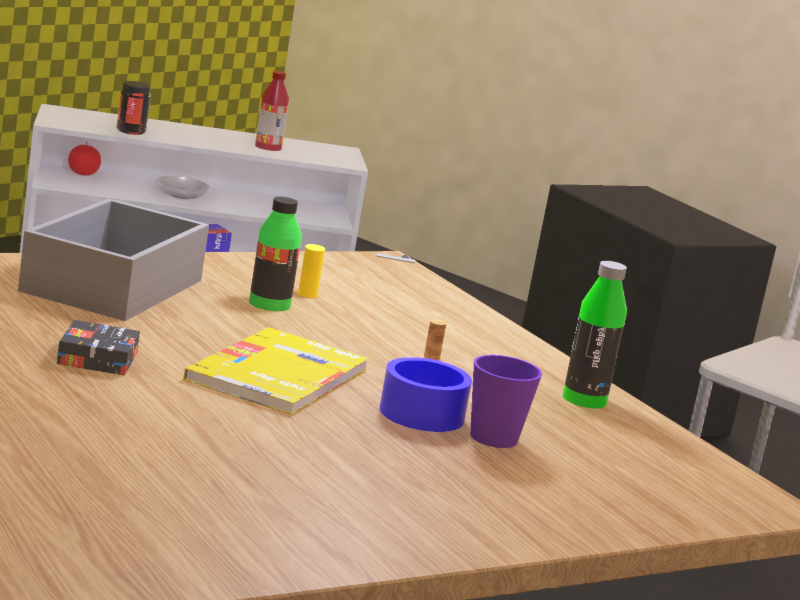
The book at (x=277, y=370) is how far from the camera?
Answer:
1.89 meters
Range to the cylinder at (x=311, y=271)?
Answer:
2.18 meters
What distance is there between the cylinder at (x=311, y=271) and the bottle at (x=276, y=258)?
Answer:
0.09 meters
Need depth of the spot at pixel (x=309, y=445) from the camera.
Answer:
1.74 meters
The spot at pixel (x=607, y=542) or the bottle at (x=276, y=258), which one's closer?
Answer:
the spot at pixel (x=607, y=542)
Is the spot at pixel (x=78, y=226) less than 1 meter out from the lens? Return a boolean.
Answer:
false
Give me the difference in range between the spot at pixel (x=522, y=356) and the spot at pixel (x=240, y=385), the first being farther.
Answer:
0.29 meters
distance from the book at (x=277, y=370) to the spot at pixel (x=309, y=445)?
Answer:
0.17 meters
